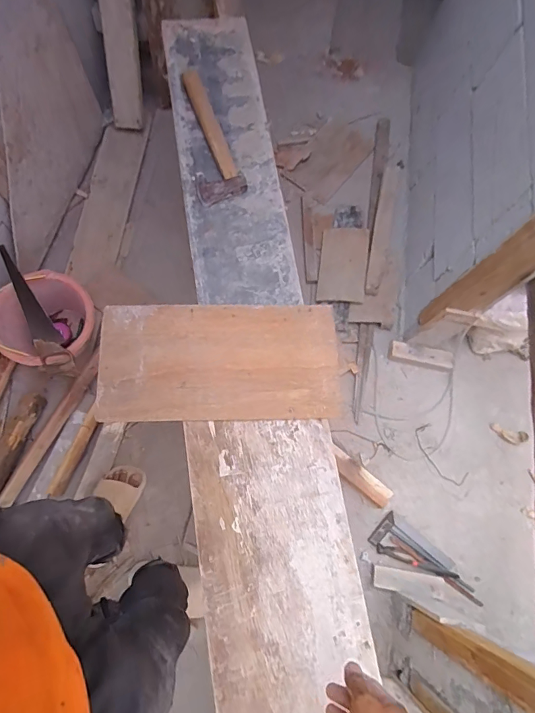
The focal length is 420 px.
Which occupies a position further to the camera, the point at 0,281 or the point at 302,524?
the point at 0,281

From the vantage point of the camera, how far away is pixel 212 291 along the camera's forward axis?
2.612 ft

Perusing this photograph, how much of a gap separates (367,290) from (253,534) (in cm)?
99.1

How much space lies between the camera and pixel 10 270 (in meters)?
1.118

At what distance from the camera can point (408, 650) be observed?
1.133 metres

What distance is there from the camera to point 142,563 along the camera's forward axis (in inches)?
46.60

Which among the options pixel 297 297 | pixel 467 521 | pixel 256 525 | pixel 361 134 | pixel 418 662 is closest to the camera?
pixel 256 525

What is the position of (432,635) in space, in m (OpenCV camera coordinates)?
(0.371, 0.644, 1.008)

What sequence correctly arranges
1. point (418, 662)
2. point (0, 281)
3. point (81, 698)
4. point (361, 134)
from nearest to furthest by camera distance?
1. point (81, 698)
2. point (418, 662)
3. point (0, 281)
4. point (361, 134)

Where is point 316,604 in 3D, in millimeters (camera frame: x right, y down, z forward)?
(73, 387, 660)

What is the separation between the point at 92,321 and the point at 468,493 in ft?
4.170

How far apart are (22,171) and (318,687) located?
146.1 cm

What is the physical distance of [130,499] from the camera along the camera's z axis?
1.189 metres

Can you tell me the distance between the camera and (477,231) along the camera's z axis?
1.100 metres

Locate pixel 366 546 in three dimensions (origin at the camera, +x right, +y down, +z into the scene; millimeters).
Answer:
(282, 562, 1270)

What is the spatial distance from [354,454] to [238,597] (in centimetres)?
76.0

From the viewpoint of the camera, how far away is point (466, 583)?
49.82 inches

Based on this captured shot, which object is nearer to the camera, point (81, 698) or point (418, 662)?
point (81, 698)

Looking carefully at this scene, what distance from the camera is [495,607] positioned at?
1.278 metres

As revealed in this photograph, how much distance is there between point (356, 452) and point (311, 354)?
2.237 feet

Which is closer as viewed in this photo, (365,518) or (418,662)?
(418,662)

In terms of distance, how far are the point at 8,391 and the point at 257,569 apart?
40.96 inches

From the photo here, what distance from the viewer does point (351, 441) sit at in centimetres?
135.6
